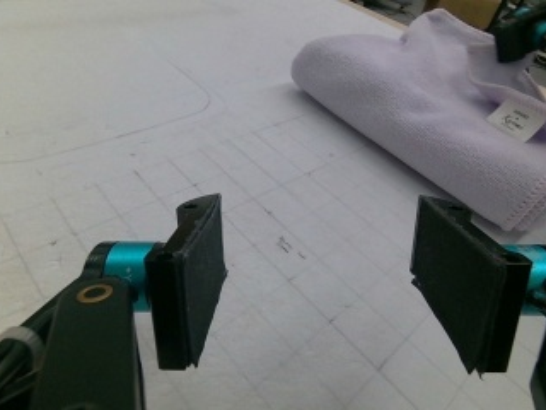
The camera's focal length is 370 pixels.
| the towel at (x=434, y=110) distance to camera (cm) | 22.2 |
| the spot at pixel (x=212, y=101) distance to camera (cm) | 25.5 |
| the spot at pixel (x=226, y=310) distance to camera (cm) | 14.2 |
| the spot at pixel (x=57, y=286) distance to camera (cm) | 13.8 |
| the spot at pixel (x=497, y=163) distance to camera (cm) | 19.1 |
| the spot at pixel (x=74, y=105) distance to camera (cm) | 22.4 |
